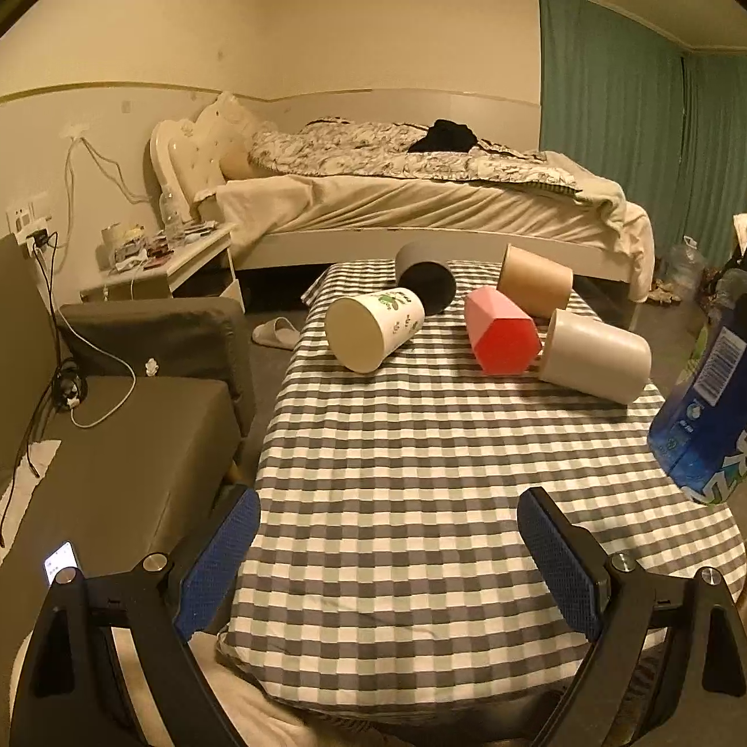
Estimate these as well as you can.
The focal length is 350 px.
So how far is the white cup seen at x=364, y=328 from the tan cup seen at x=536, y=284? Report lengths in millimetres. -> 218
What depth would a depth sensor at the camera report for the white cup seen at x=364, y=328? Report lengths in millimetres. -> 296
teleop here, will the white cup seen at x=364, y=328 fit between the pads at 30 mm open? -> No
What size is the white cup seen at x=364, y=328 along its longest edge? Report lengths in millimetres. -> 93
